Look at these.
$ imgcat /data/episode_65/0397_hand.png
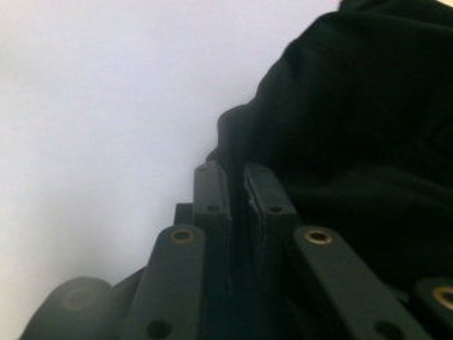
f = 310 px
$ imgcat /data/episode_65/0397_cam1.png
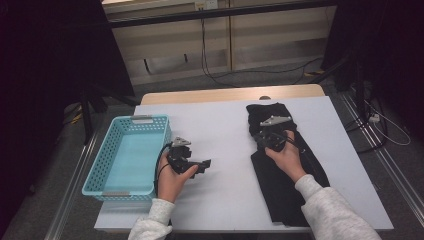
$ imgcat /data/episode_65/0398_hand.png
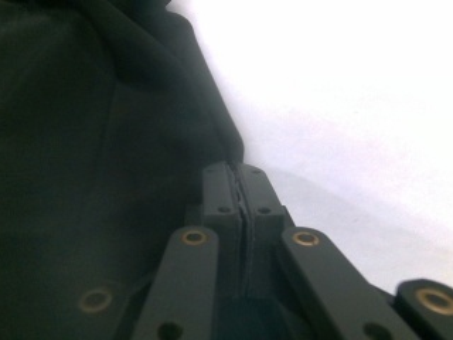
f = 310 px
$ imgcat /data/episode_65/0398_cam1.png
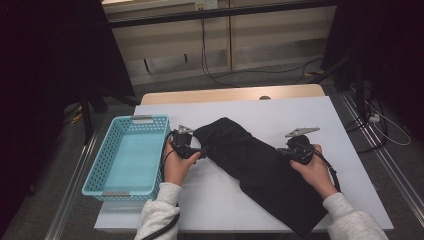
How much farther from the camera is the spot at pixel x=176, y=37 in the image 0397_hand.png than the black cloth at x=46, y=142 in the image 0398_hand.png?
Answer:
3.3 centimeters
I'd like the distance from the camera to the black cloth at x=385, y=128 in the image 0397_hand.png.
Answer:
15.2 centimeters
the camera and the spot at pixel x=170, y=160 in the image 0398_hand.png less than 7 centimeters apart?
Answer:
No
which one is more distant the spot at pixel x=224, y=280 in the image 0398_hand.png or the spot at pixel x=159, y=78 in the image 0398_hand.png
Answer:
The spot at pixel x=159, y=78 in the image 0398_hand.png
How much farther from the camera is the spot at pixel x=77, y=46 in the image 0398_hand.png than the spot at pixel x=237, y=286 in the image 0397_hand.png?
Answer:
7.8 centimeters
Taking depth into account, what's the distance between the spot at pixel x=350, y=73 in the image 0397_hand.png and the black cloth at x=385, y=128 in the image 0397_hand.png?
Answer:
3.4 centimeters
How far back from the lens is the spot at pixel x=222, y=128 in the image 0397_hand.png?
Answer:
13.7 centimeters
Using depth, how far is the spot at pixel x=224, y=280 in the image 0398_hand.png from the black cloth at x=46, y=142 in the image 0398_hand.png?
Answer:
12.4 centimeters
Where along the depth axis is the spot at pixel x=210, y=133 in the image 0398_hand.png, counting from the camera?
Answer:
13.4 centimeters
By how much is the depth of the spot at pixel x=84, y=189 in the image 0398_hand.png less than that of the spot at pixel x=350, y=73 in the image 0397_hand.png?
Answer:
3.0 centimeters
